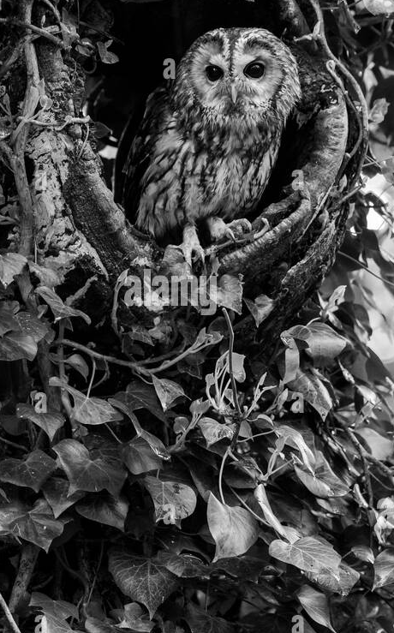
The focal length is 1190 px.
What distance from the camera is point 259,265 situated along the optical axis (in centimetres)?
223

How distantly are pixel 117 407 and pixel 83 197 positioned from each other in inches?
15.3

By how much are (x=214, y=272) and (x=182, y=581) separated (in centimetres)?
58

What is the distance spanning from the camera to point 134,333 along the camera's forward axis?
7.13 ft

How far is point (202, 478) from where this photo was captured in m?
2.15

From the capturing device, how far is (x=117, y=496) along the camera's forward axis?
2060mm

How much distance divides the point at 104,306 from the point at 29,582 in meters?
0.52

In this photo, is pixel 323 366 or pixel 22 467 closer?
pixel 22 467

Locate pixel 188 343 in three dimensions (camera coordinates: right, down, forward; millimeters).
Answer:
(-17, 49, 2185)

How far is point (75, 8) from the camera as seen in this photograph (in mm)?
2328

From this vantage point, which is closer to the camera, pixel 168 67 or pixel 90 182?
pixel 90 182

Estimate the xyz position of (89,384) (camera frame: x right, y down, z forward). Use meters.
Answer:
(-0.20, 0.12, 2.16)

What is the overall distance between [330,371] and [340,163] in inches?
19.7

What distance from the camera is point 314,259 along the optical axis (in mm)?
2271

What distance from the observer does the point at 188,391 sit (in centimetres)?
226

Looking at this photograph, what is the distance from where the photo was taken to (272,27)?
2715 mm

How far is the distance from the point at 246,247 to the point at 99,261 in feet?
0.89

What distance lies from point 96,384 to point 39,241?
0.91 feet

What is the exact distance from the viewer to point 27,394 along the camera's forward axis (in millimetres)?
2137

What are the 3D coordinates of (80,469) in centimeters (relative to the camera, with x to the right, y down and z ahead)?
(-20, 26, 202)

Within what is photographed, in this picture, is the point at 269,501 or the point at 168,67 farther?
the point at 168,67
